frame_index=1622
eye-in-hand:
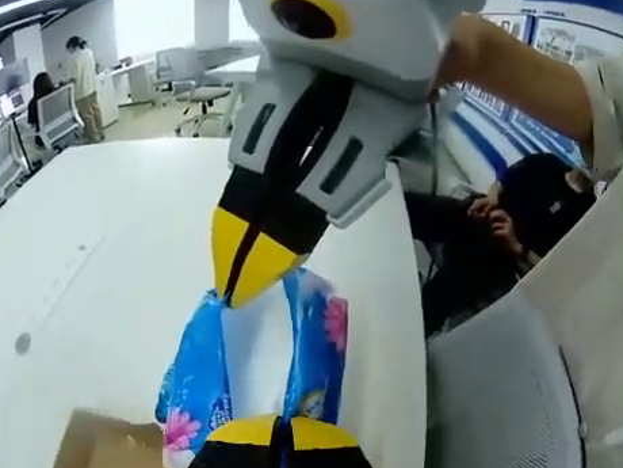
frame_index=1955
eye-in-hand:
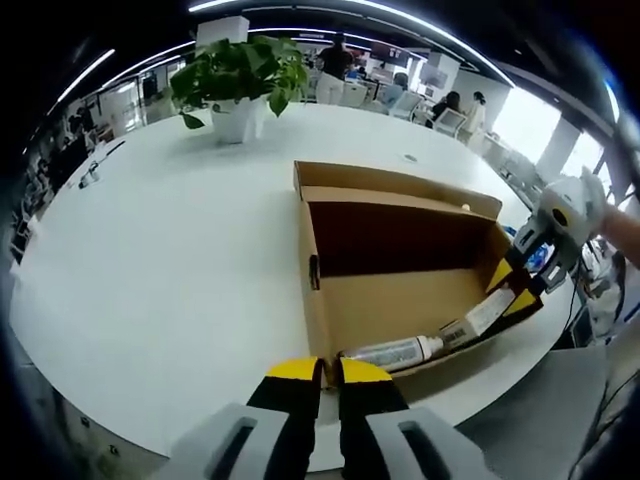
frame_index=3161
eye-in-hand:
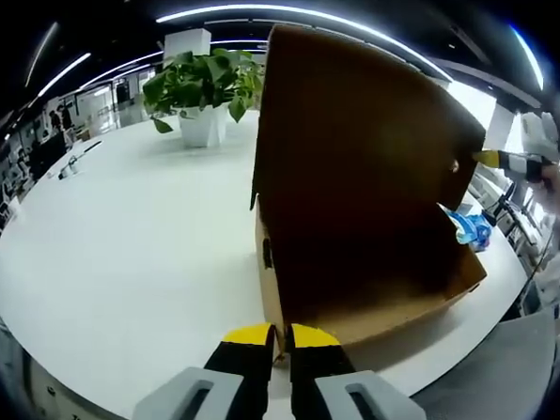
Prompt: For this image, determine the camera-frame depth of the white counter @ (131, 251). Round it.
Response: Approximately 9 inches.

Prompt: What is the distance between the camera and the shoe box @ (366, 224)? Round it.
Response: 10 inches.

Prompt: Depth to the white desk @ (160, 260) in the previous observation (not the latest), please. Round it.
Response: 9 inches from the camera.

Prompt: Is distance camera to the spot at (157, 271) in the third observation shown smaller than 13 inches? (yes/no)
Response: Yes

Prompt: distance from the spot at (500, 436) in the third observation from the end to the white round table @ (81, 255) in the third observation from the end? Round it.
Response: Straight line: 27 inches.

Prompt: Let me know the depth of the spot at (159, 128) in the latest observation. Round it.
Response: 19 inches from the camera.

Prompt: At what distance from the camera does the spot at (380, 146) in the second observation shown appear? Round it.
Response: I'd estimate 21 inches.

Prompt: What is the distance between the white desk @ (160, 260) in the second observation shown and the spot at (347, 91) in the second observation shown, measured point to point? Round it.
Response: I get 118 inches.

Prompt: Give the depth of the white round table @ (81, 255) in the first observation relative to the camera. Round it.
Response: Close to 16 inches.

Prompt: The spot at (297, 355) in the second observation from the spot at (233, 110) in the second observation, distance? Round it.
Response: Close to 20 inches.

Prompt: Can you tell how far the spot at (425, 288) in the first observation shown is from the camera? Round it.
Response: Maybe 32 inches.

